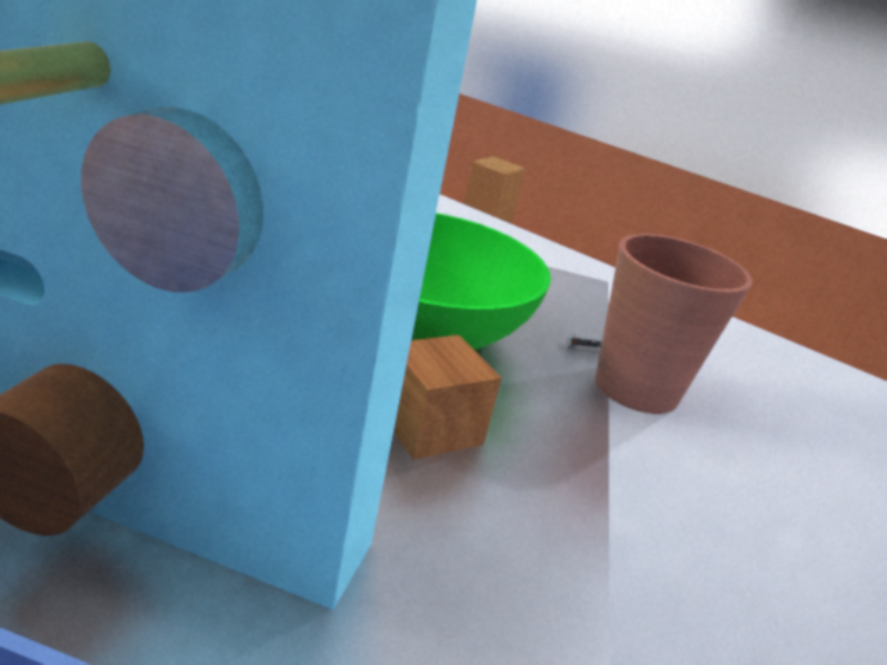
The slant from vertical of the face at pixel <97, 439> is 33°.
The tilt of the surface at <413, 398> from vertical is 0°.
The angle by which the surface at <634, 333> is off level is 83°.
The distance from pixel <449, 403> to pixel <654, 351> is 12 centimetres.
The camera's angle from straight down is 61°.
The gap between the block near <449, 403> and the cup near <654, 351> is 9 centimetres.
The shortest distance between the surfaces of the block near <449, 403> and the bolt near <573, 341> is 11 centimetres.
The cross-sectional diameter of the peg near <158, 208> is 5 centimetres.
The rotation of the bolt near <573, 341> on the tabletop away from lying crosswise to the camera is 7°.
